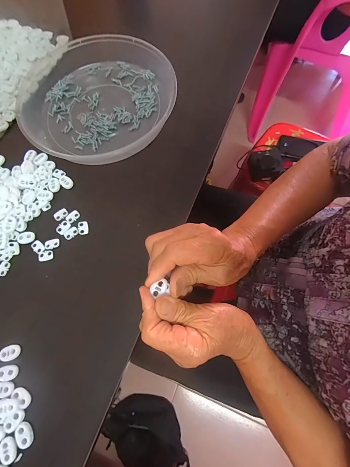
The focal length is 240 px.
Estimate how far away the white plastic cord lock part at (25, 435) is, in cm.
24.4
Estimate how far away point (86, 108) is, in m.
0.35
